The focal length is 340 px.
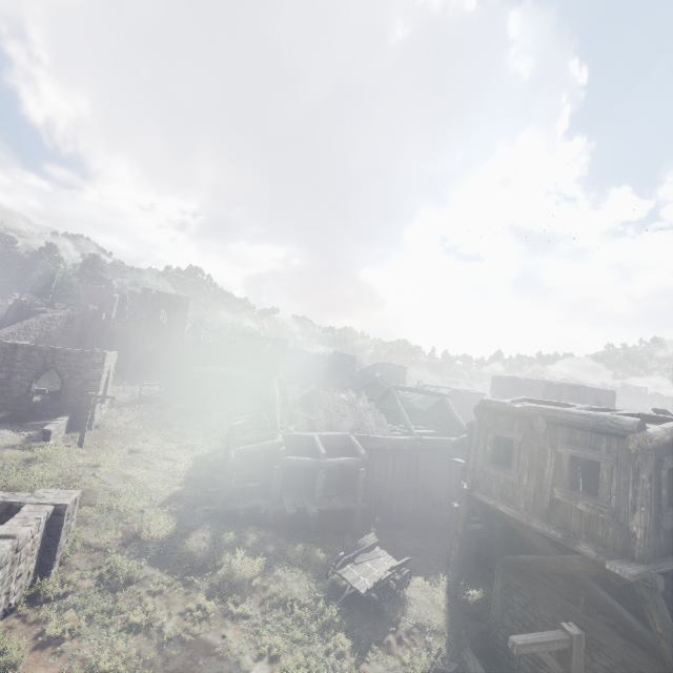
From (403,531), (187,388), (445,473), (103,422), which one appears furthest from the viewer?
(187,388)

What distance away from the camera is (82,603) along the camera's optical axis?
10164mm

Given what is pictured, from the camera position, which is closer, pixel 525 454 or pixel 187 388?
pixel 525 454

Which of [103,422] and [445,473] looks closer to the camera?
[445,473]

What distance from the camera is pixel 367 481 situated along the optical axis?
20672 millimetres

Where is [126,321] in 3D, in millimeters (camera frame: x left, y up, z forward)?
(27061, 1967, 43406)

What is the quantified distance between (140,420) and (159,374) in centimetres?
1486

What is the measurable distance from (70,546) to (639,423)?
18.2 meters

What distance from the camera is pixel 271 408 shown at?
21719mm

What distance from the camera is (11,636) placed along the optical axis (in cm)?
874

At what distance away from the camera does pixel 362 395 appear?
25.2 m

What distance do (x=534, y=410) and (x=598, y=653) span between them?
21.8ft

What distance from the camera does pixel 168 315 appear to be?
45.6m

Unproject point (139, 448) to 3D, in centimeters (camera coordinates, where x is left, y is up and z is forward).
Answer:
(1345, -764, 2295)

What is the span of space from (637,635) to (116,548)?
1634 centimetres

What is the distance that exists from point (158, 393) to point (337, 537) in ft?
88.5

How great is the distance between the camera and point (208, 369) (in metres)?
40.8

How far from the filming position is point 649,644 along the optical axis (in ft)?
26.5

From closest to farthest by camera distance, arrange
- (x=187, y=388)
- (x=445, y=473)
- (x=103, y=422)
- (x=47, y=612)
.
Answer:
(x=47, y=612), (x=445, y=473), (x=103, y=422), (x=187, y=388)

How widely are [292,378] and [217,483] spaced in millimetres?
40343

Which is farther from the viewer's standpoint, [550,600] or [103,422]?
[103,422]

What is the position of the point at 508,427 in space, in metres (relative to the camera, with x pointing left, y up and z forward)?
(-5.40, -2.86, 10.57)

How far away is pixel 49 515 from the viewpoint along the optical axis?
35.0 feet
